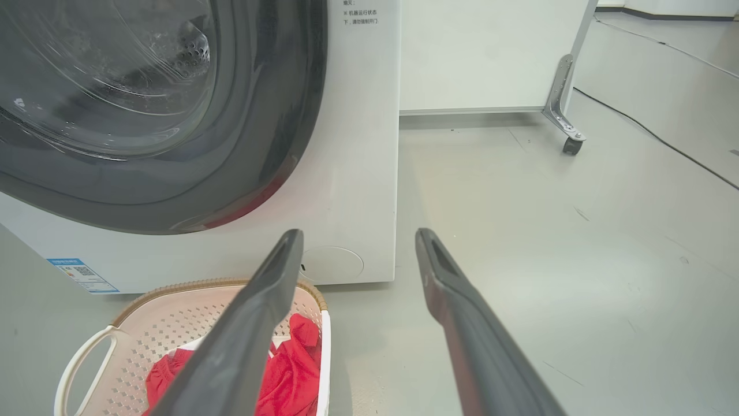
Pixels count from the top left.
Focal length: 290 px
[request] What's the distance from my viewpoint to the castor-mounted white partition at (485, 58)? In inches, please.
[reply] I'd estimate 32.3 in.
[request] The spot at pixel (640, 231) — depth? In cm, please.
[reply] 61.0 cm from the camera.
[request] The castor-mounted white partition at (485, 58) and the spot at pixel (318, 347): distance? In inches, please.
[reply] It's about 34.8 in.
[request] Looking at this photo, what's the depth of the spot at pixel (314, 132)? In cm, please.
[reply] 31.9 cm.
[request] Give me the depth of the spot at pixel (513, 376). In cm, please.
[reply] Depth: 6.0 cm.
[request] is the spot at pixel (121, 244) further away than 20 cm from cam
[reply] yes
